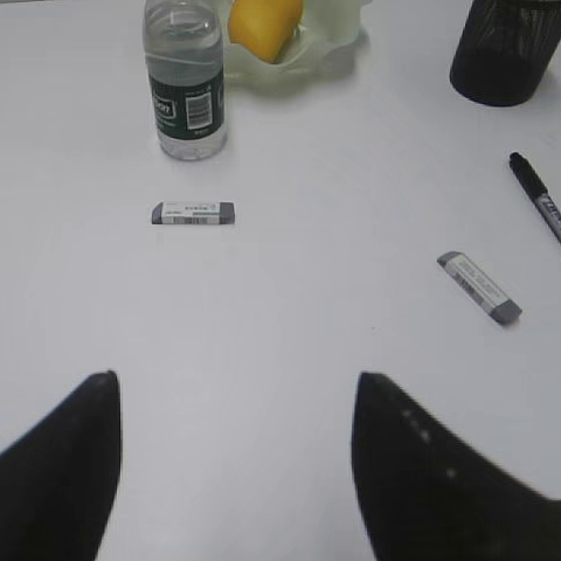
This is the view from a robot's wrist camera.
Would the bottle located at [181, 28] sit on the right once the photo is rotated through 180 degrees?

yes

Which side of the eraser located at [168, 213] do I nudge, left or right, so it ends up closer to the middle of the image?

left

